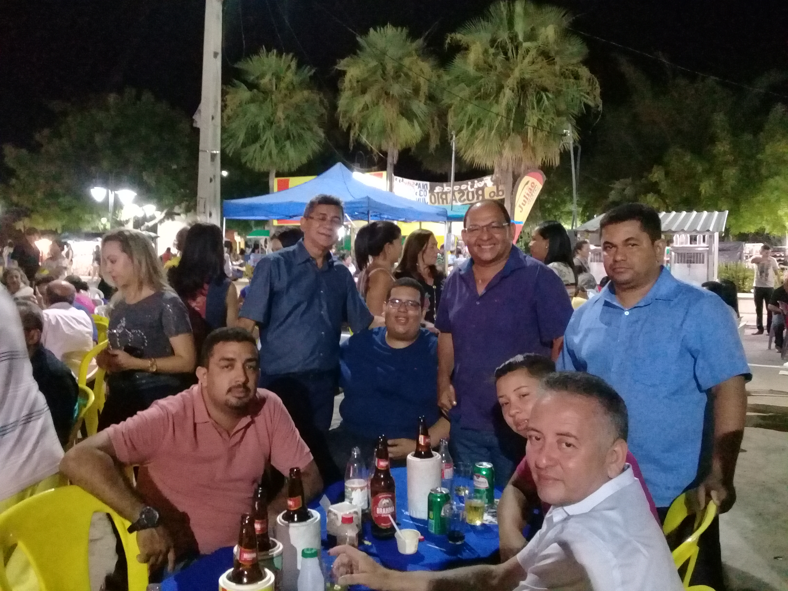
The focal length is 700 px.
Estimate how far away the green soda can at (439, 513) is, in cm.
209.0
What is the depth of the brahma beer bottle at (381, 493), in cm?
205.5
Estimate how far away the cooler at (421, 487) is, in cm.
221.3
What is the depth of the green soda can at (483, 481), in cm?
226.5
